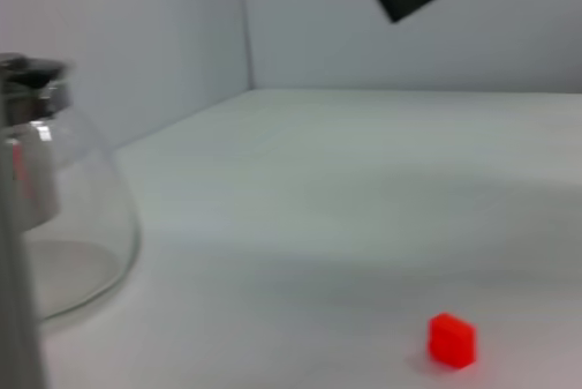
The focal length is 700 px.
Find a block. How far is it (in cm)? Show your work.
Pixel: (453, 337)
Endpoints: (452, 315), (452, 367)
Size in pixels = 367 − 315 = 52 px
Physical size ≈ 2.0 cm
Distance from the camera = focal length × physical size / size in pixels = 700 × 2.0 / 52 = 26.9 cm
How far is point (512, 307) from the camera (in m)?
0.31
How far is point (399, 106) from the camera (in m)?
0.68
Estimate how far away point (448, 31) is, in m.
0.72
